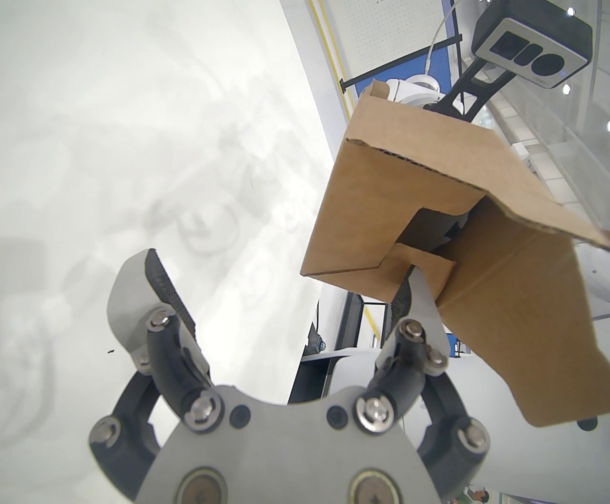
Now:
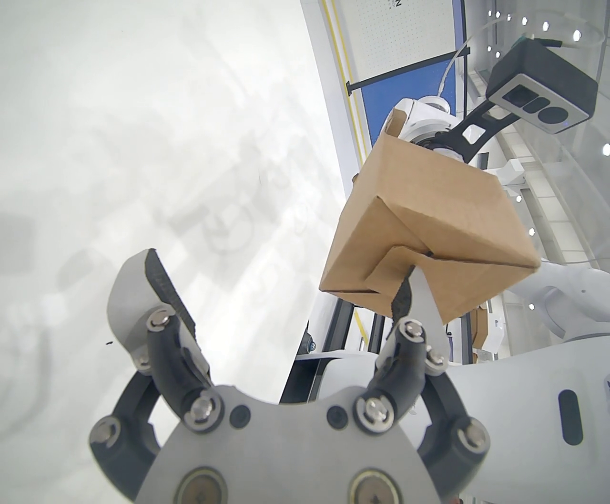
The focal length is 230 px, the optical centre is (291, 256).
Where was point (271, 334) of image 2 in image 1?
[275, 336]
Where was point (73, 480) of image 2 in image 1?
[83, 485]
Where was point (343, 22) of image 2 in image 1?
[332, 21]
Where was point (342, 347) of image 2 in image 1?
[354, 345]
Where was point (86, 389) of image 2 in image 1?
[91, 396]
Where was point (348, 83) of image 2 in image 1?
[341, 80]
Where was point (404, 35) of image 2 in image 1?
[394, 28]
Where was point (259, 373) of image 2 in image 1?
[264, 375]
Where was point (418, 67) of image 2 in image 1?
[411, 58]
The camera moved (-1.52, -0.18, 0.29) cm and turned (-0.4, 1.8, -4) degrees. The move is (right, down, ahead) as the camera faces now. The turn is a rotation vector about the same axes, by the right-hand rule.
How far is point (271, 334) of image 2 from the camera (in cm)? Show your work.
Same point in image 1: (275, 336)
Lens distortion: small
Corrected for the turn = (275, 336) rotated by (0.4, -1.8, 4) degrees = (262, 333)
Parallax in x = 262 − 271 = -9 px, too small to triangulate
Estimated depth ≈ 36.6 cm
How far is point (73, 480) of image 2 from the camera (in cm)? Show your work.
Same point in image 1: (83, 485)
Lens distortion: too large to triangulate
Estimated depth ≈ 13.6 cm
